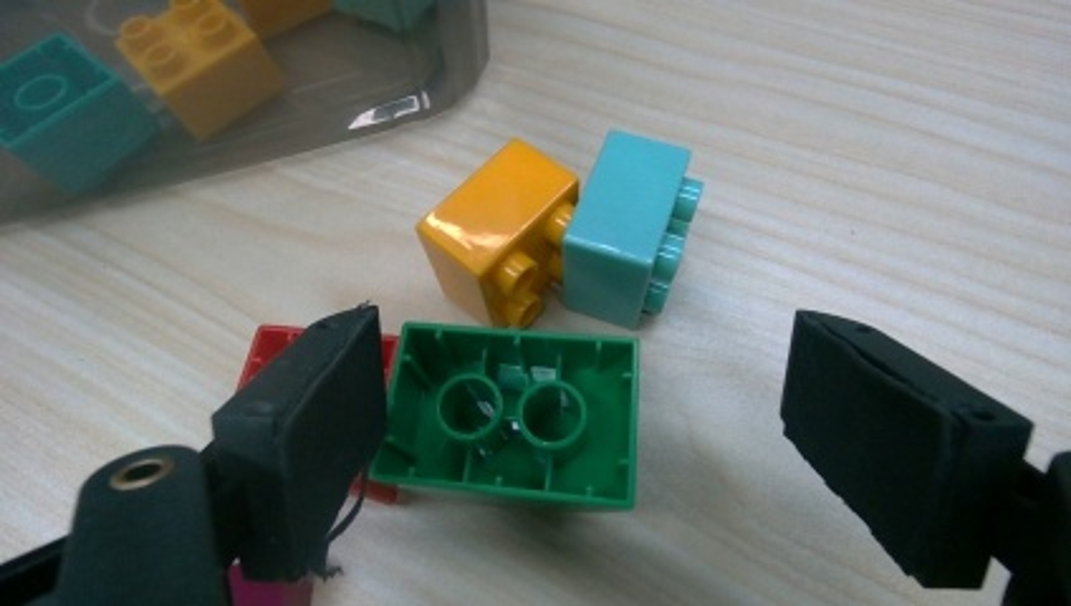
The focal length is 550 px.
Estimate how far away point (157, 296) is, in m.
0.15
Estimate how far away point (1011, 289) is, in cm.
13.4
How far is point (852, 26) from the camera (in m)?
0.18
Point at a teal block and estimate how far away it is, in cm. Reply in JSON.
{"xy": [627, 233], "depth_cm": 11.1}
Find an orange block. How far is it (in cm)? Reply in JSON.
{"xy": [493, 233], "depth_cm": 11.3}
